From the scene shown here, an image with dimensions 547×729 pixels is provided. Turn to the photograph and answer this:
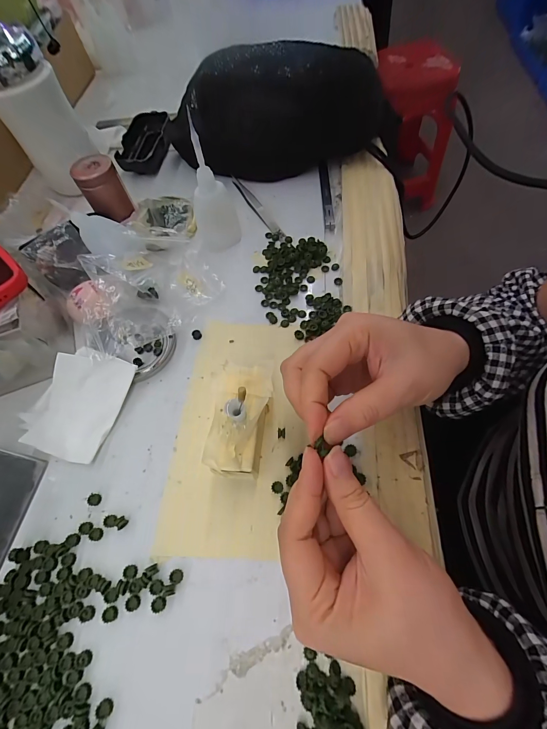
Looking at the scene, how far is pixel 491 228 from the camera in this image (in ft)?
4.41

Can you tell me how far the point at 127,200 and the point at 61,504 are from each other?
32.4cm

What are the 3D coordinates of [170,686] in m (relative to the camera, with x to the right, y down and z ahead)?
(-0.064, 0.199, 0.197)

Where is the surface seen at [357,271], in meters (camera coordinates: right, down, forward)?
(0.086, -0.096, 0.326)

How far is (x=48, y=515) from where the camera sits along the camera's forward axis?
0.805ft

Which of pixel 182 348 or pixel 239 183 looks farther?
pixel 239 183

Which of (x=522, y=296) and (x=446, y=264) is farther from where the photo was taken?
(x=446, y=264)

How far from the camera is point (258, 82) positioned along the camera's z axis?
34.6cm

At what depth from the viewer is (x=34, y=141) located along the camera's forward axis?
372 millimetres

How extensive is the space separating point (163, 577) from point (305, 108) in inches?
18.81

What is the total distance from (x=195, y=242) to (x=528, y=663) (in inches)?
15.80

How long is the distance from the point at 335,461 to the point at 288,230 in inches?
10.90

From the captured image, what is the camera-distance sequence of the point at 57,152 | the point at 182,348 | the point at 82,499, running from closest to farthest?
the point at 82,499, the point at 182,348, the point at 57,152

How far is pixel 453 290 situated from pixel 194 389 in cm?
159.8

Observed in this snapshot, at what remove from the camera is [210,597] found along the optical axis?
0.703 ft

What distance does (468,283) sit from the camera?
4.982 ft

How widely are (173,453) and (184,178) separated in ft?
1.25

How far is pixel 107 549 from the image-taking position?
231 mm

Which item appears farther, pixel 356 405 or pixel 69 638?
pixel 69 638

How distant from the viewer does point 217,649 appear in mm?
202

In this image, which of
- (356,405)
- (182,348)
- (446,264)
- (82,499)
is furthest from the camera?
(446,264)

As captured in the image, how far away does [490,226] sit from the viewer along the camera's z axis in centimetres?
133.5

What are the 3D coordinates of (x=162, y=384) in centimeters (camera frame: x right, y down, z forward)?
(-10.1, 1.8, 28.9)
